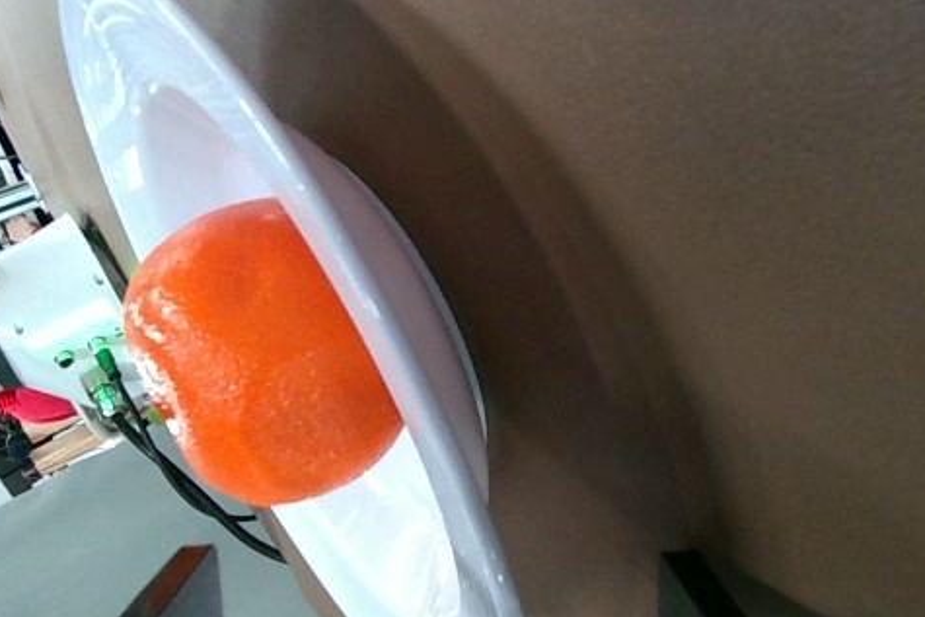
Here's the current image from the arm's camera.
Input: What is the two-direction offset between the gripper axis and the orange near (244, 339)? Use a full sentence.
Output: Getting the TCP in line with the orange near (244, 339) takes 39 millimetres left and 49 millimetres up.
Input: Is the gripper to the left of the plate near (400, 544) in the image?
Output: No.
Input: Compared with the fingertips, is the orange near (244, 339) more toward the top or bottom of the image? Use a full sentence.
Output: The orange near (244, 339) is nearer the top of the image than the fingertips.
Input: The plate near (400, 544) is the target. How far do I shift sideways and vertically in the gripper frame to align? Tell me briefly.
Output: It's 16 millimetres left and 26 millimetres down.
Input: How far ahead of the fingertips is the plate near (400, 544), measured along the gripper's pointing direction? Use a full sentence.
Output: The approach-axis offset between the TCP and the plate near (400, 544) is 58 millimetres.
